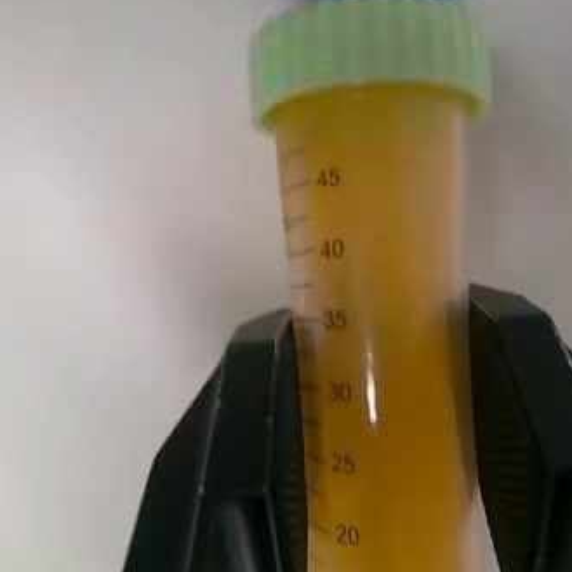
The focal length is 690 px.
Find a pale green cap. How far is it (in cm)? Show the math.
Position in the image: (357, 37)
Edges: (250, 65), (488, 49)
Apparent size = √((488 − 250)² + (65 − 49)²) = 239 px
Actual size ≈ 3.1 cm
Depth = focal length × actual size / apparent size = 690 × 3.1 / 239 = 8.9 cm
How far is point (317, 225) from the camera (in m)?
0.089
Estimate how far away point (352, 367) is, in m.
0.089
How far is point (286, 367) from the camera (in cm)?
8.5
